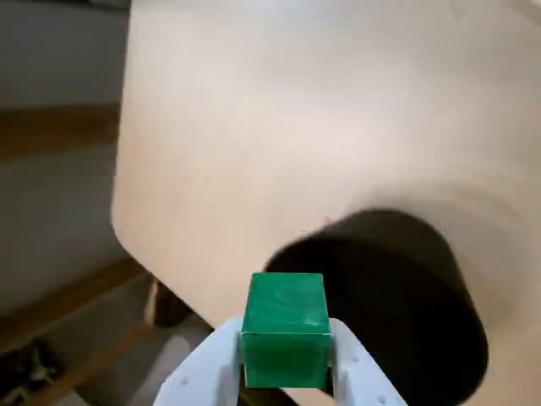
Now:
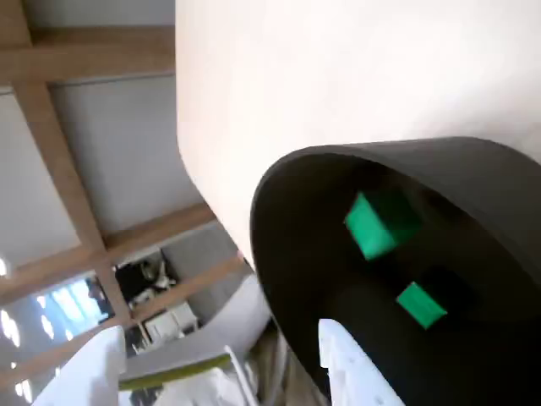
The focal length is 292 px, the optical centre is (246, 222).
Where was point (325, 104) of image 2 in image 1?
[263, 177]
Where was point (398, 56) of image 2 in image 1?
[310, 150]
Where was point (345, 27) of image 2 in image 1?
[273, 130]
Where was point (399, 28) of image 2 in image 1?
[309, 134]
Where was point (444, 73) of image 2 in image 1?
[339, 162]
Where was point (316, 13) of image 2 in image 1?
[251, 119]
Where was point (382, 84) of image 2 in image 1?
[303, 166]
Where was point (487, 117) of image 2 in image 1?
[367, 187]
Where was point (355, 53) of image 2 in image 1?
[282, 146]
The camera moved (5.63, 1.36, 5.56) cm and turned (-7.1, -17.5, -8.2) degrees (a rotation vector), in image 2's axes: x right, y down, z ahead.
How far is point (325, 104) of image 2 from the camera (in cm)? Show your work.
In image 1: (263, 177)
Lens distortion: small
With the camera's turn undone = (263, 177) rotated by (7.1, 17.5, 8.2) degrees = (369, 144)
Parallax in x = 369 - 325 = 44 px
Pixels from centre = 369 - 246 = 123 px
Depth = (focal length * move right - pixels from centre * move ahead) / parallax = (292 * 5.63 - 123 * 5.56) / 44 = (1643.96 - 683.88) / 44 = 960.08 / 44 = 21.8 cm
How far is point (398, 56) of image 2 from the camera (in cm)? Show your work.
In image 1: (310, 150)
Lens distortion: small
With the camera's turn undone = (310, 150) rotated by (7.1, 17.5, 8.2) degrees = (434, 116)
Parallax in y = 116 - 56 = 60 px
Pixels from centre = 116 - 222 = -106 px
Depth = (focal length * move down - pixels from centre * move ahead) / parallax = (292 * 1.36 - (-106) * 5.56) / 60 = (397.12 - (-589.36)) / 60 = 986.48 / 60 = 16.4 cm
